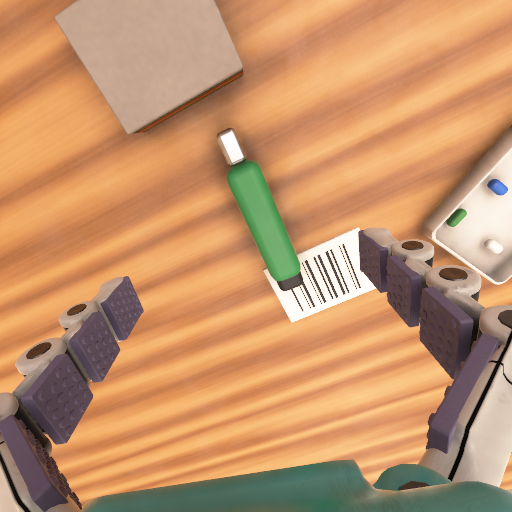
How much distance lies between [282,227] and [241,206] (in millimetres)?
42

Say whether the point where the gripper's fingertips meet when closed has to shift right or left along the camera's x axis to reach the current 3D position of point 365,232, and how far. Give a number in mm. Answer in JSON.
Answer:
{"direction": "right", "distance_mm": 57}

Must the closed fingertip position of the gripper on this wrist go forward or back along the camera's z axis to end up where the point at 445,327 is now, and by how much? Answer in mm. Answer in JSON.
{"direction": "back", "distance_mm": 66}

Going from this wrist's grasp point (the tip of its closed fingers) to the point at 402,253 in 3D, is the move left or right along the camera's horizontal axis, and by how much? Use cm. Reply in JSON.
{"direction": "right", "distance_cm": 6.2}

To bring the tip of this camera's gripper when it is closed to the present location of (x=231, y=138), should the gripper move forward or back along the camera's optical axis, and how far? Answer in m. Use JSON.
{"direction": "forward", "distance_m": 0.088}

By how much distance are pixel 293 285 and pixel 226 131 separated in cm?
15.4

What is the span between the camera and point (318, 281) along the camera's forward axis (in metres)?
0.322

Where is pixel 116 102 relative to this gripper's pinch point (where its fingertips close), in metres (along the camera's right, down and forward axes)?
(-0.096, -0.120, 0.062)

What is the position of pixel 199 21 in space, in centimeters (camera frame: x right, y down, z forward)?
(-3.8, -15.6, 19.3)

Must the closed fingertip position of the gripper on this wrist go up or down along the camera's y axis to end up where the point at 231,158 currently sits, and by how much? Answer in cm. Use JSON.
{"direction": "up", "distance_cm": 9.1}

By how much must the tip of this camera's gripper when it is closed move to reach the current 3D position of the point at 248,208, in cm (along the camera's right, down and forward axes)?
(-0.1, -5.0, 10.5)

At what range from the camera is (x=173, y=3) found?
0.188 meters

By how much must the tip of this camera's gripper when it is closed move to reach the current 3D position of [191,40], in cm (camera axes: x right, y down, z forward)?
(-3.8, -15.5, 4.7)

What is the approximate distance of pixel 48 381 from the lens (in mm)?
90

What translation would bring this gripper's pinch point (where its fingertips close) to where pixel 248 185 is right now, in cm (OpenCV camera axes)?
(-0.1, -6.8, 9.7)

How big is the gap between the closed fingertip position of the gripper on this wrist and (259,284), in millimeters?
178

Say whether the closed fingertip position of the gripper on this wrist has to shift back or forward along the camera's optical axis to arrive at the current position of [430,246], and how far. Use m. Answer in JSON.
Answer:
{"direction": "back", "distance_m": 0.037}

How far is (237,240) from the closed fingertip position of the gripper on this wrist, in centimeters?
15.5

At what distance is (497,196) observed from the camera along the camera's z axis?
0.941 feet

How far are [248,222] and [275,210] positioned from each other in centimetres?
2.7
